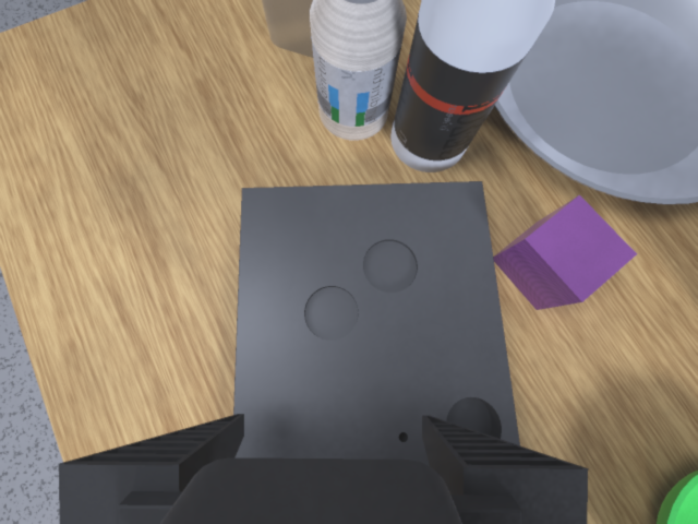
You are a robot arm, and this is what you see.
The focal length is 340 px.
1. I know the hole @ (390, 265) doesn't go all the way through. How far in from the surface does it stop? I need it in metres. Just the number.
0.003
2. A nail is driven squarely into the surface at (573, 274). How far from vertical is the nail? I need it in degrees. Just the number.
0
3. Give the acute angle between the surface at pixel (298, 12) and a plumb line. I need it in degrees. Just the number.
0
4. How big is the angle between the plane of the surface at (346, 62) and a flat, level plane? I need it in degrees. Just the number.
90
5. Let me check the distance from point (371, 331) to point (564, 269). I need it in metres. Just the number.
0.103
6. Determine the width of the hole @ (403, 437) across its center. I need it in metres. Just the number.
0.005
